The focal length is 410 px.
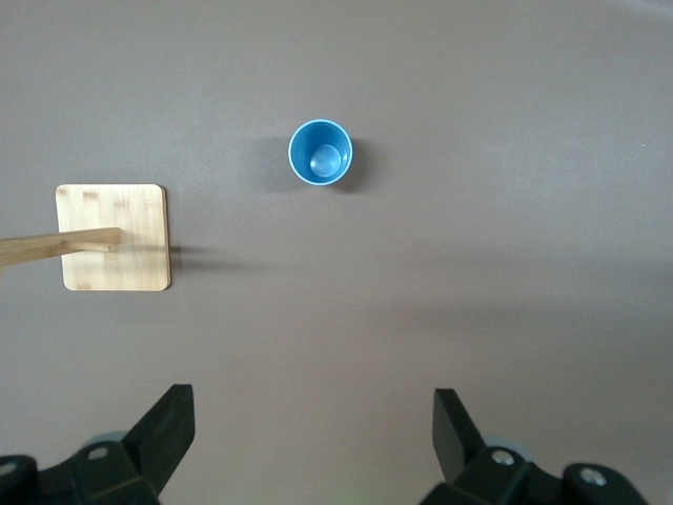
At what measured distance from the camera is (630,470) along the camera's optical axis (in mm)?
668

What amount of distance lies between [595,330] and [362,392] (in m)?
0.381

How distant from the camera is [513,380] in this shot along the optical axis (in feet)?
2.123

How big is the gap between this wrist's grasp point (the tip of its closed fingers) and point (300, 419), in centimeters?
53.5

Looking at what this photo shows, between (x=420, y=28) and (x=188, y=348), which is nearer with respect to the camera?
(x=420, y=28)

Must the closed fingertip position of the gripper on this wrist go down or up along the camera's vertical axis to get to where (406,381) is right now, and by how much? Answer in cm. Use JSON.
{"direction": "down", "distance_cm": 13.6}

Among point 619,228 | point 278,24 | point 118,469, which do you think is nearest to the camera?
point 118,469

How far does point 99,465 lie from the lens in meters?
0.099

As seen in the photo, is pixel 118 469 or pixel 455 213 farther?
pixel 455 213

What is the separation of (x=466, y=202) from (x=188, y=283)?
44.0 cm

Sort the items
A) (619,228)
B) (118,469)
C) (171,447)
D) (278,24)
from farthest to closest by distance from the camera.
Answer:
(619,228)
(278,24)
(171,447)
(118,469)

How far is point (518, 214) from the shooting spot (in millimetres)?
611

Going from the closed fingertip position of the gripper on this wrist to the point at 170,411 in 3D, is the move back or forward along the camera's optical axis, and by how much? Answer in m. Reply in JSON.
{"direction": "back", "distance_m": 0.035}

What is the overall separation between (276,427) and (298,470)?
85mm

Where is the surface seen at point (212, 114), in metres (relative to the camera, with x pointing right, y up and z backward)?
(-0.185, 0.208, -0.591)

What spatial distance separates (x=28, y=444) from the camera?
2.184ft

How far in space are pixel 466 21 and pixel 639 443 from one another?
0.716 meters

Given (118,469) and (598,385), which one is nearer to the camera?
(118,469)

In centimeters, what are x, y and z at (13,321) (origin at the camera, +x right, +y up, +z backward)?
(-51.4, -10.1, -63.5)

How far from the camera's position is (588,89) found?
0.586 metres

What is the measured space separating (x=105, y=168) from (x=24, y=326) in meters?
0.285

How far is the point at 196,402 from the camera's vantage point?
65.5 centimetres

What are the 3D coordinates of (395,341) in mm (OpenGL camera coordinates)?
(88, -132, -638)

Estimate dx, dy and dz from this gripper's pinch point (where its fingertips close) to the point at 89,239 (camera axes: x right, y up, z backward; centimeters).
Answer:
(-30.8, 8.5, -35.1)

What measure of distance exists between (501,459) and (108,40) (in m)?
0.702

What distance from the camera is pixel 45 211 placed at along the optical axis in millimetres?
611

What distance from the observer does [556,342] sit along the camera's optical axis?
2.096 feet
